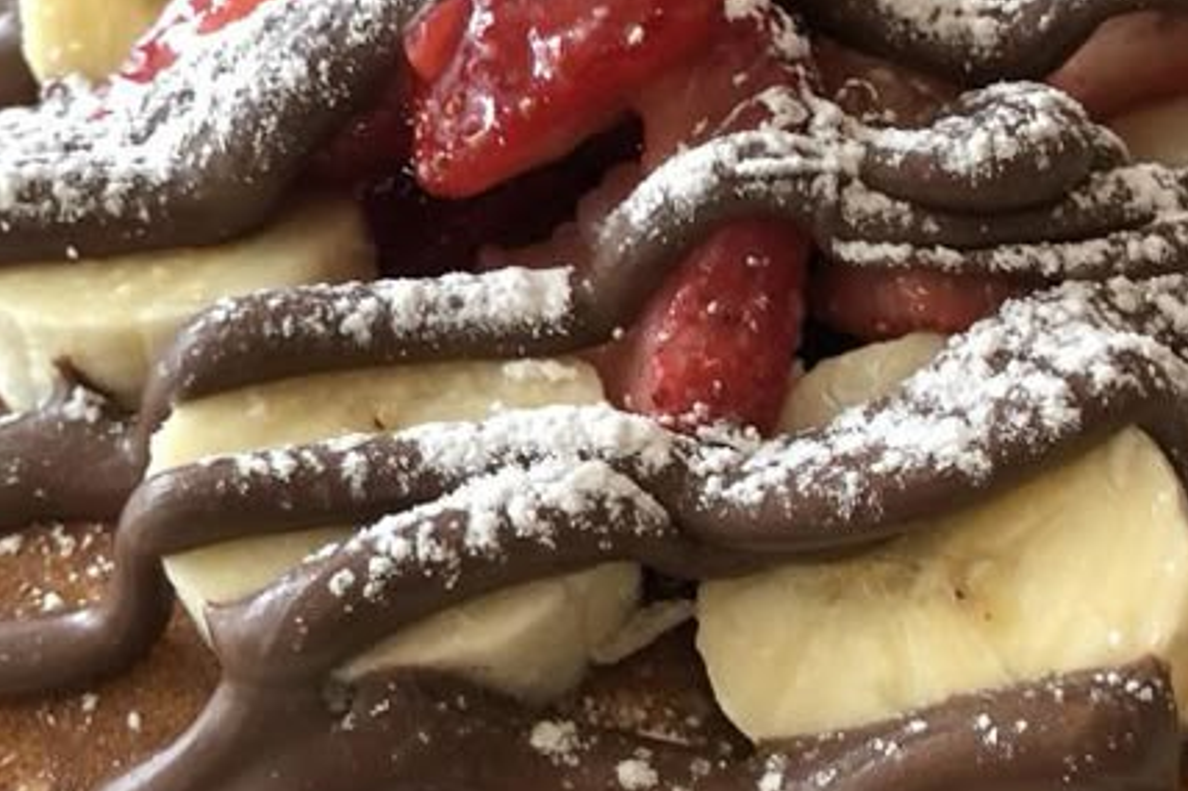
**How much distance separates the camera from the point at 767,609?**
25.7 centimetres

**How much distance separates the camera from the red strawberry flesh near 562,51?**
26.2 centimetres

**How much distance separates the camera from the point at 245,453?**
25.5 centimetres

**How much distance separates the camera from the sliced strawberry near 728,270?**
26.2 centimetres

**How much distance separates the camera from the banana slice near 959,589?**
25.5 centimetres

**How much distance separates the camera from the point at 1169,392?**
25.5 centimetres

